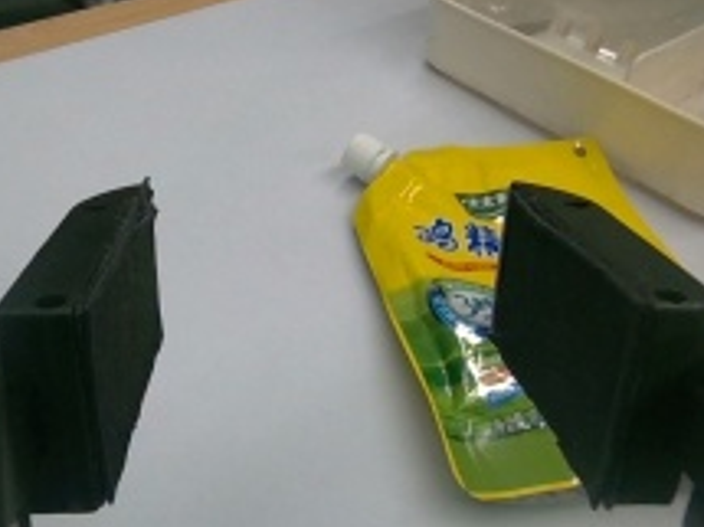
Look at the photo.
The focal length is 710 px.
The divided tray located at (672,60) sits forty-one centimetres from the camera.
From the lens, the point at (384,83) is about forty-five centimetres away.
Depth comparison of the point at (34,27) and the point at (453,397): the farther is the point at (34,27).
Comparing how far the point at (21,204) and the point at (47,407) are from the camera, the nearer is the point at (47,407).
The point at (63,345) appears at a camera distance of seven centimetres.
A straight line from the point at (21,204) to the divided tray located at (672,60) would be thirty-five centimetres long.
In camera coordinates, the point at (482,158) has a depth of thirty-nine centimetres.
